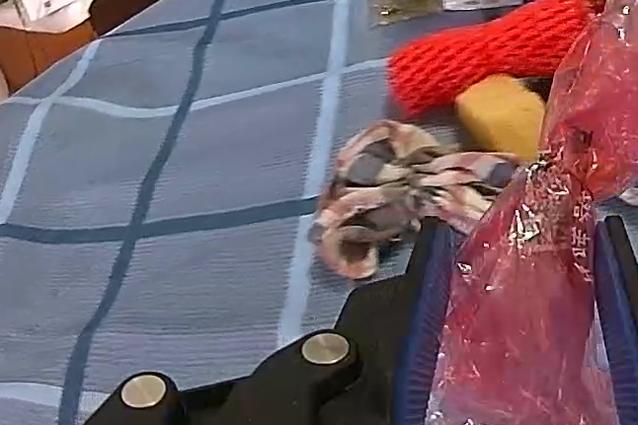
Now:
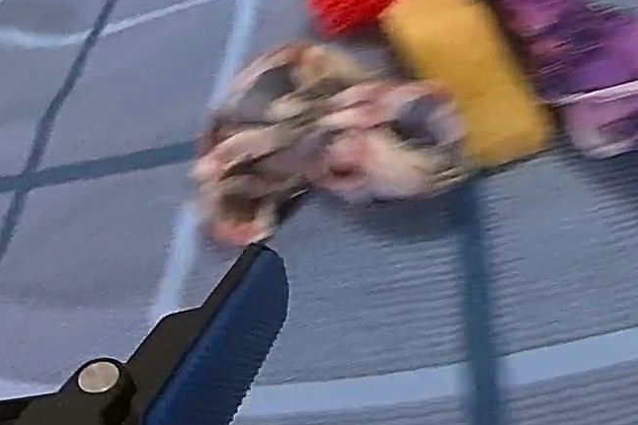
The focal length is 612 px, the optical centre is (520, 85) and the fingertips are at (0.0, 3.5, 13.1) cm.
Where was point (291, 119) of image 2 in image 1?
[397, 181]
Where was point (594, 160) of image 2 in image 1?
[628, 208]
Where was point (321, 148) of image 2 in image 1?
[422, 202]
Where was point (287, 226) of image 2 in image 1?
[387, 265]
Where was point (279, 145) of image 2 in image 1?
[387, 201]
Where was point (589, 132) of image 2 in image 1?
[624, 187]
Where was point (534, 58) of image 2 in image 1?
[581, 133]
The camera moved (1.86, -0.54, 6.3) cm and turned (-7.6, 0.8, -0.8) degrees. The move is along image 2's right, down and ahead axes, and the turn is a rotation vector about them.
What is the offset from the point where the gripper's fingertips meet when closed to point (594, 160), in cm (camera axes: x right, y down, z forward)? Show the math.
In image 1: (628, 208)
Lens distortion: too large to triangulate
Estimated depth ≈ 20.0 cm
Right of the camera = (x - centre x) · depth / focal length = (594 - 520) · 20.0 / 612 = 2.4 cm
Down from the camera = (y - centre y) · depth / focal length = (160 - 85) · 20.0 / 612 = 2.5 cm
From the fingertips = (right, down, depth) - fingertips = (2.4, 2.5, 20.0) - (0.0, 3.5, 13.1) = (2.4, -1.0, 6.9) cm
Is that point where the fingertips would close? no
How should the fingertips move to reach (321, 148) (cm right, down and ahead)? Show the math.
In image 1: (422, 202)
Lens distortion: small
Without the rotation = (422, 202) rotated by (7.6, -0.8, 0.8) degrees = (414, 118)
Disparity in x = 414 - 321 = 93 px
Pixels from centre = 414 - 520 = -106 px
Depth = (focal length · move right - pixels from centre · move ahead) / disparity = (612 · 1.86 - (-106) · 6.3) / 93 = (1138.32 - (-667.8)) / 93 = 1806.12 / 93 = 19.4 cm
Right of the camera ≈ -6.6 cm
Down from the camera ≈ 2.1 cm
From the fingertips = (right, down, depth) - fingertips = (-6.6, 2.1, 19.4) - (0.0, 3.5, 13.1) = (-6.6, -1.4, 6.3) cm
Is that point where the fingertips would close? no
